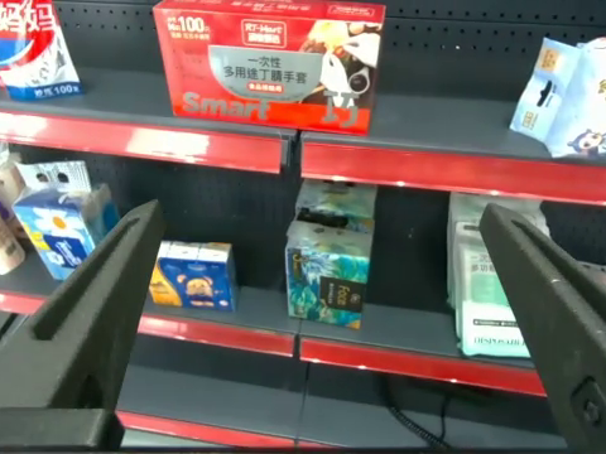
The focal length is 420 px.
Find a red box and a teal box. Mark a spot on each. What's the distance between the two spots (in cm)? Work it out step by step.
Red box: pixel (270, 61), depth ≈ 43.8 cm
Teal box: pixel (68, 218), depth ≈ 68.5 cm
Difference in the image plane ≈ 38.5 cm
Depth difference = 68.5 - 43.8 = 24.7 cm
Distance = sqrt(difference in the image plane^2 + depth difference^2) = sqrt(38.5^2 + 24.7^2) = 45.7 cm
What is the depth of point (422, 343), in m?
0.725
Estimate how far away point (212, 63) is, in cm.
45.1
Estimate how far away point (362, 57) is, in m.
0.420
